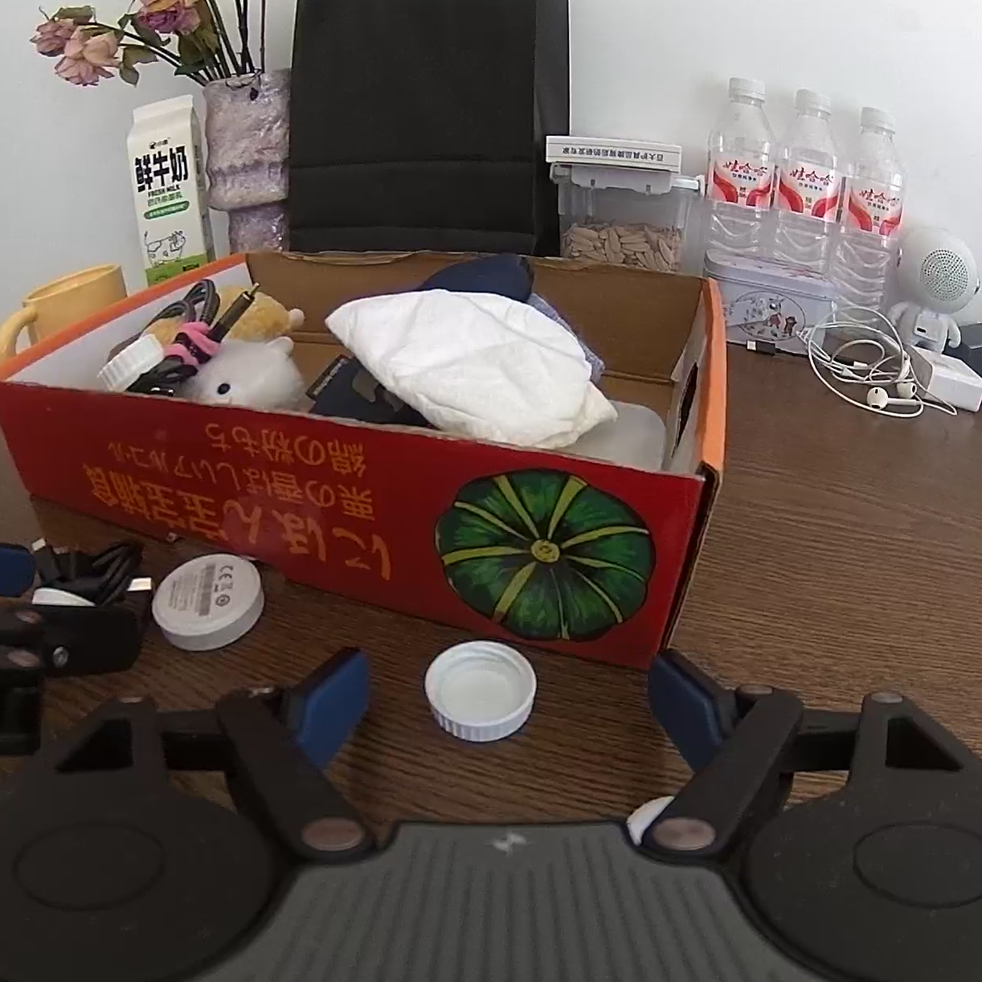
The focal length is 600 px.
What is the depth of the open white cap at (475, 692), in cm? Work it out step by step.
True size ≈ 3.0 cm
Opposite edges: (424, 692), (536, 692)
Apparent size = 536 - 424 = 112 px
Depth = focal length * true size / apparent size = 600 * 3.0 / 112 = 16.1 cm
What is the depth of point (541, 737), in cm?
15.6
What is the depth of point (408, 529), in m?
0.166
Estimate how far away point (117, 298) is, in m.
0.389
